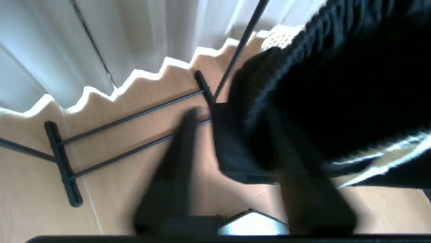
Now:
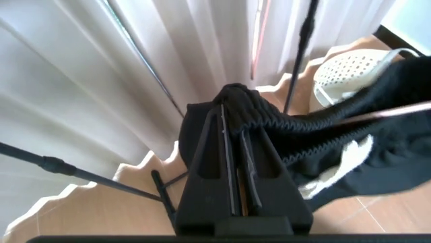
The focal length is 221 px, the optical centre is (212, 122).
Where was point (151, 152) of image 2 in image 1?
[49, 97]
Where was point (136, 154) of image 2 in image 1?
[23, 98]
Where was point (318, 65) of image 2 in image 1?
[263, 38]
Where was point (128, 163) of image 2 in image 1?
[9, 108]
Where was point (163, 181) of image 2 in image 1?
[62, 136]
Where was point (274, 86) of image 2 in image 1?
[217, 50]
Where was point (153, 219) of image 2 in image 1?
[39, 182]
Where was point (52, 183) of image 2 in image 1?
out of view
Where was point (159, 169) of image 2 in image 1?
[58, 120]
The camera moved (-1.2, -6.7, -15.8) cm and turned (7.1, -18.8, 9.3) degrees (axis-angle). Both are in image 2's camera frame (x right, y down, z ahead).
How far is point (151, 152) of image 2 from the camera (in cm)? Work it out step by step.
Match in image 1: (49, 97)
Lens distortion: small
With the camera's turn undone = (49, 97) rotated by (-7.1, 18.8, -9.3) degrees = (142, 144)
Shift in x = 142 - 151 = -9 px, too small to triangulate
Depth ~ 141.0 cm
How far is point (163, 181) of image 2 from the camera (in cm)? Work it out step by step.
Match in image 1: (62, 136)
Lens distortion: small
With the camera's turn undone = (62, 136) rotated by (-7.1, 18.8, -9.3) degrees = (155, 176)
Shift in x = 155 - 163 = -8 px, too small to triangulate
Depth ~ 134.6 cm
